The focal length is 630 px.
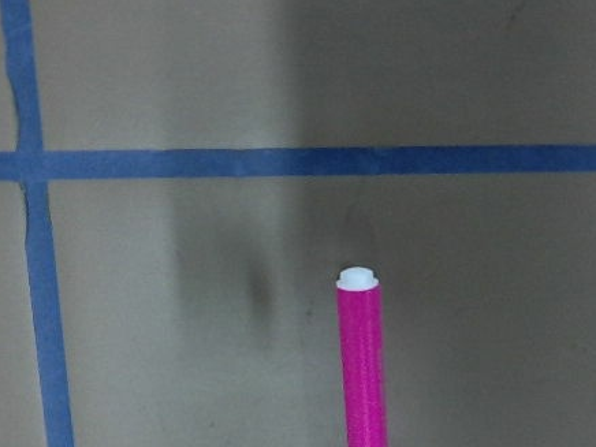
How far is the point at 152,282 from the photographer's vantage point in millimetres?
205

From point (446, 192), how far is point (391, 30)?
5.2cm

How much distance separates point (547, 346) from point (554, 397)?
0.02 m

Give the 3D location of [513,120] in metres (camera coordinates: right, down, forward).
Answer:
(0.067, -0.032, 0.194)

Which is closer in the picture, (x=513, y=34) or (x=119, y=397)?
(x=513, y=34)

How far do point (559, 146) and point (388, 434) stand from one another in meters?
0.11

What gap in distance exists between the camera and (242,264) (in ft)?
0.67

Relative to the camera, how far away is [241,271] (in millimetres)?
204

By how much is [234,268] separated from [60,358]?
0.06m

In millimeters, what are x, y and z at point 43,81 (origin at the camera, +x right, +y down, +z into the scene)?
(-77, -43, 201)

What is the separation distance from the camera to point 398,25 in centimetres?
19.2

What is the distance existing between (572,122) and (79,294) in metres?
0.17

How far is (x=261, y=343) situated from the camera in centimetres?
20.7

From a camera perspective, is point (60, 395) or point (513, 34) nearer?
point (513, 34)

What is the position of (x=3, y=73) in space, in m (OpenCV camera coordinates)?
(-0.089, -0.045, 0.203)

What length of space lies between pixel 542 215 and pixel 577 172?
0.02 m

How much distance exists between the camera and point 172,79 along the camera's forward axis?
197 mm

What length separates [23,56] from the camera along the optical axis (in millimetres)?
201

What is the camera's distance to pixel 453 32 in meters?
0.19

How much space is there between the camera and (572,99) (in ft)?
0.63
